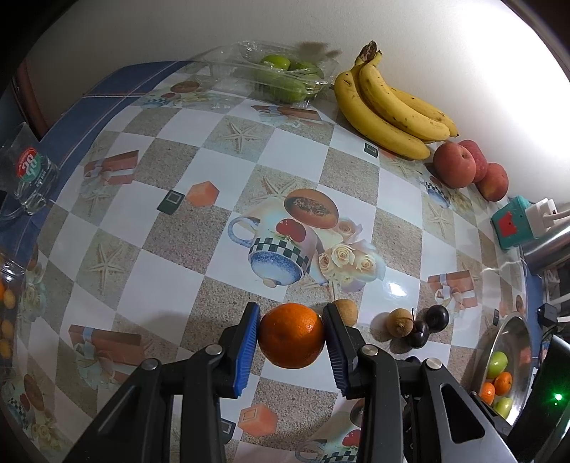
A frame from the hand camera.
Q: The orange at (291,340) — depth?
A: 10.2 centimetres
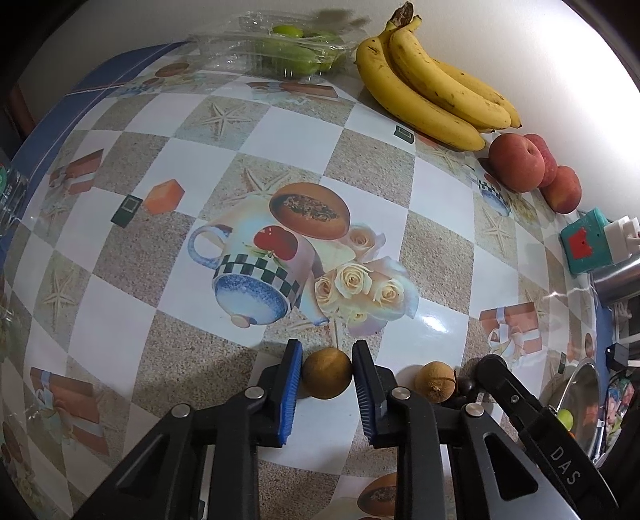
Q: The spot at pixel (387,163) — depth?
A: 17.6 centimetres
